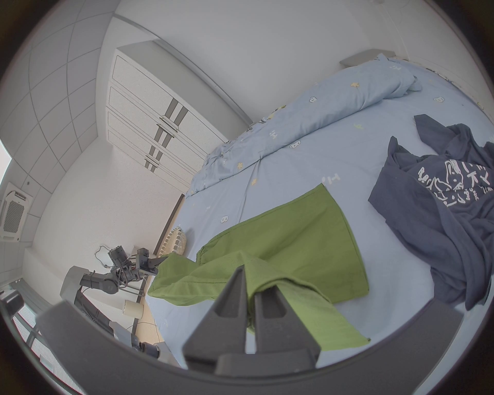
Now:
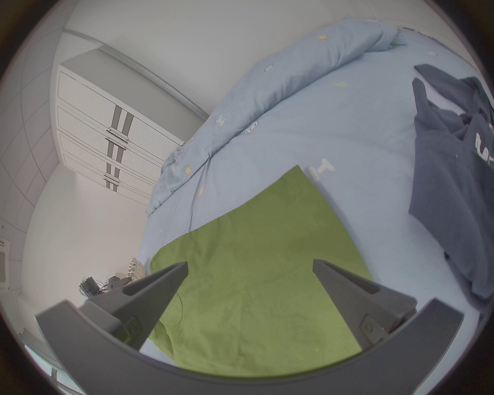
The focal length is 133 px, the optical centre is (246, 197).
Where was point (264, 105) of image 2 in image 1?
[306, 130]
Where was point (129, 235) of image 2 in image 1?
[156, 213]
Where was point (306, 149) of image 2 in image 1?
[328, 167]
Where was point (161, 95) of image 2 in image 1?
[211, 95]
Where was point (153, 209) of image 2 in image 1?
[195, 192]
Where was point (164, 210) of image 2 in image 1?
[210, 193]
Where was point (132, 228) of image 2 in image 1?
[161, 207]
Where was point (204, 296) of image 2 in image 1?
[258, 240]
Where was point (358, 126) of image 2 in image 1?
[358, 158]
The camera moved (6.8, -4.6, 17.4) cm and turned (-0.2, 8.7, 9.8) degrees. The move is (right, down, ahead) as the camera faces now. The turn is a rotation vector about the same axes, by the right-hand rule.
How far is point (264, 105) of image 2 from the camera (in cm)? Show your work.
Match in image 1: (306, 130)
Lens distortion: too large to triangulate
Depth by eye ≈ 31.3 cm
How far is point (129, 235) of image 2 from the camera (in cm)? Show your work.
Match in image 1: (156, 213)
Lens distortion: too large to triangulate
Depth by eye ≈ 184.5 cm
